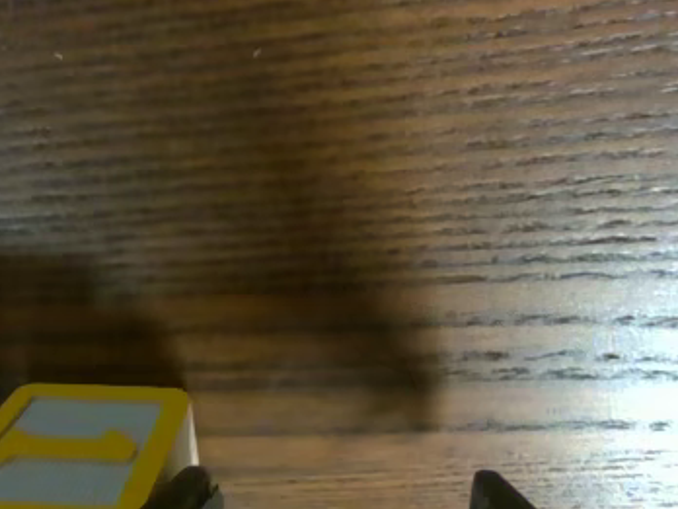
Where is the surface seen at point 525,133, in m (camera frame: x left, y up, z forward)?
(-0.025, 0.016, 0.084)

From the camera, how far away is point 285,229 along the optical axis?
9.2 centimetres

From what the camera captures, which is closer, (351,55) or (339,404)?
(351,55)

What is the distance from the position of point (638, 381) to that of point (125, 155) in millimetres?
84

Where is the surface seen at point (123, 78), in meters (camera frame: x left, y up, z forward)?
(0.028, 0.023, 0.084)

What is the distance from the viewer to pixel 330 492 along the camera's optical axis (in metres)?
0.11

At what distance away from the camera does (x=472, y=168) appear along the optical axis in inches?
3.41

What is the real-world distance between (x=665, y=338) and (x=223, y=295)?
0.07m

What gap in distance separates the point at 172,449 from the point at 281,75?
0.06 meters

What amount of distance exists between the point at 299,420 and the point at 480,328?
3.4 centimetres

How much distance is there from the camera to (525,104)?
0.08m

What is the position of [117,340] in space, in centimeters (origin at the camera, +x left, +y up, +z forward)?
(3.5, -1.4, 10.1)

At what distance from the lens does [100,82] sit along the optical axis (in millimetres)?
84

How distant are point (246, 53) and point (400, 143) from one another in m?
0.02

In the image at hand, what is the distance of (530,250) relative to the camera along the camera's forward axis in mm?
91

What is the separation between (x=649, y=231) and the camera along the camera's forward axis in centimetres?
8.8

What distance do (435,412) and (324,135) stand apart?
0.160ft

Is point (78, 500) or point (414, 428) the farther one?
point (414, 428)

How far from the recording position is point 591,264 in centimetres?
9.1

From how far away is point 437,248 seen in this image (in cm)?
9.1
